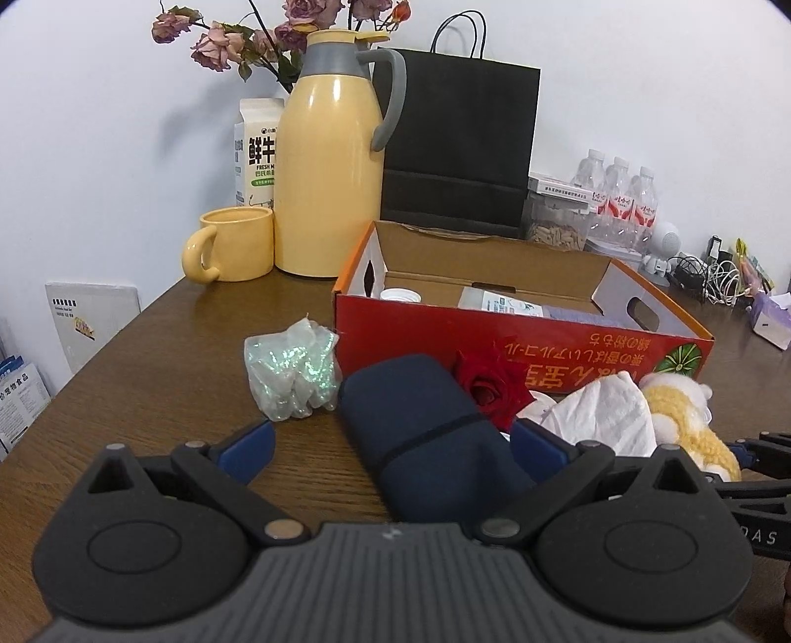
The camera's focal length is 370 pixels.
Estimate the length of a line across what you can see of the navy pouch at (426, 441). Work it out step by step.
Actual size ~ 6.6 cm
Edges: (372, 476), (477, 409)
Size in pixels = sqrt((477 - 372)**2 + (476 - 409)**2) = 125 px
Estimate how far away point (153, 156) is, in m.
0.602
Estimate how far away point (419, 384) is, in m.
0.213
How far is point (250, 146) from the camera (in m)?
0.439
